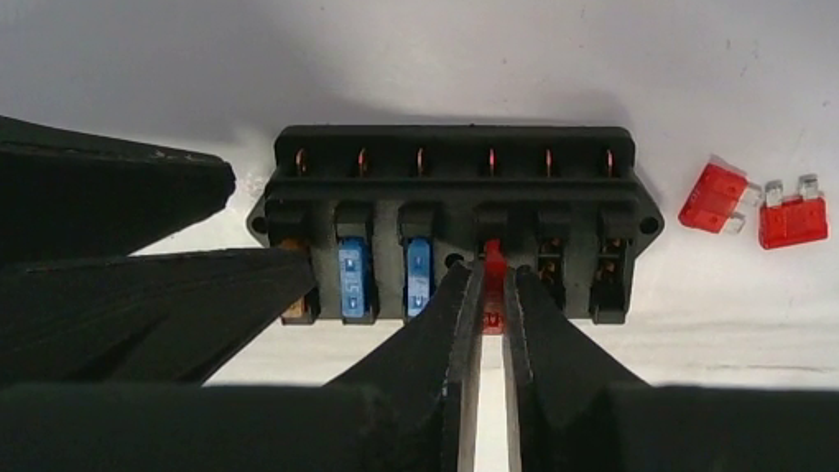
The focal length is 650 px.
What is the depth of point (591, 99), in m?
0.17
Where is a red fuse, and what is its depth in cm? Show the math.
Pixel: (790, 221)
Edges: (760, 217), (825, 205)
Apparent size = √((825 − 760)² + (217 − 205)²) = 66 px
True size ≈ 1.8 cm
Distance = focal length × true size / apparent size = 650 × 1.8 / 66 = 17.7 cm
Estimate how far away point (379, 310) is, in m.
0.16
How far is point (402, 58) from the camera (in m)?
0.17
